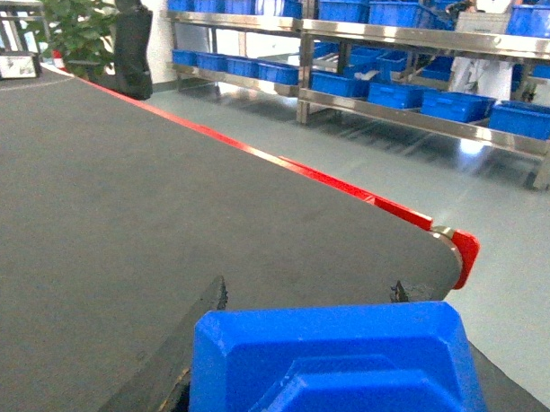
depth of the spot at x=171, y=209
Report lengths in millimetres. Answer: 557 millimetres.
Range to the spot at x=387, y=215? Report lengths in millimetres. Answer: 554 millimetres.
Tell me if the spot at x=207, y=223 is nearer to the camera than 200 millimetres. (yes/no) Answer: No.
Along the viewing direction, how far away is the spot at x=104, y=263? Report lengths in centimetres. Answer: 43.9 centimetres.
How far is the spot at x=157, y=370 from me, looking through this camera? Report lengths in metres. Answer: 0.069 metres.
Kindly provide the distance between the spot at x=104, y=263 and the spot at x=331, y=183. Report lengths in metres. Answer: 0.389 metres.
